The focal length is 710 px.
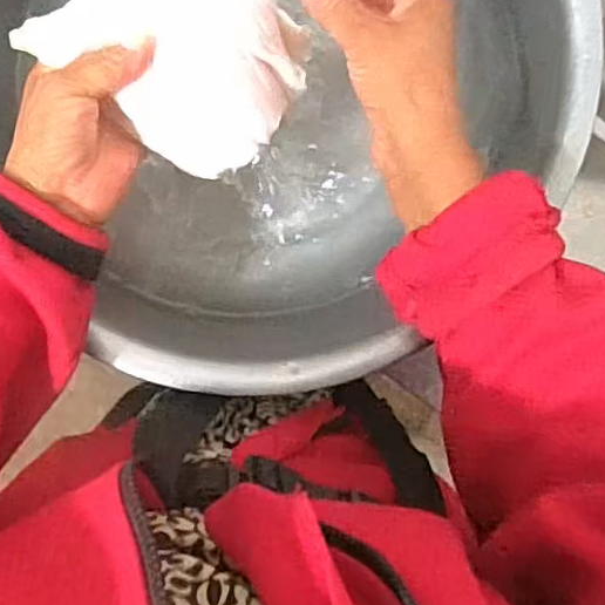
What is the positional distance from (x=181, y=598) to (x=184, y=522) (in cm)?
5.0

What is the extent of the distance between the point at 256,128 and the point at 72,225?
117 millimetres

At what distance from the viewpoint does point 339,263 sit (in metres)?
0.500

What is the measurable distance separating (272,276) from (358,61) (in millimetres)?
188

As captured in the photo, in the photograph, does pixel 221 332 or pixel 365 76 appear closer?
pixel 365 76

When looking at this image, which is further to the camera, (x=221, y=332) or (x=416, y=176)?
(x=221, y=332)

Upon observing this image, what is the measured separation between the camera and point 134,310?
481 millimetres

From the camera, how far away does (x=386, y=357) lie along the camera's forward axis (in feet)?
1.383

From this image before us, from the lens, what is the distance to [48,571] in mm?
257

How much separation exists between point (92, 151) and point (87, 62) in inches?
1.84

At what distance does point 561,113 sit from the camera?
40.9 cm

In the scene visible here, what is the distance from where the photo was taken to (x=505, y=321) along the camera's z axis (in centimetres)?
32.8

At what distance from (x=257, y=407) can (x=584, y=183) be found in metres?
0.287

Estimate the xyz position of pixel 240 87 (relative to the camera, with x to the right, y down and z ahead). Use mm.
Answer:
(-35, -121, 380)

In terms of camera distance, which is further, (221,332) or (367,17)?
(221,332)

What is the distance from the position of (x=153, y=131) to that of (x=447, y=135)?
0.515 ft

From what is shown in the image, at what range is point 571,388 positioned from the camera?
316 millimetres

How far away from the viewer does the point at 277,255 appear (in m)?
0.500

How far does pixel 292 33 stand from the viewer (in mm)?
412

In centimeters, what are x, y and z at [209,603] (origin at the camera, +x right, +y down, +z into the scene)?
(-3.5, 10.5, 26.9)

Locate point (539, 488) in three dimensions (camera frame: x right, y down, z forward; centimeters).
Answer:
(9.6, 7.4, 32.1)
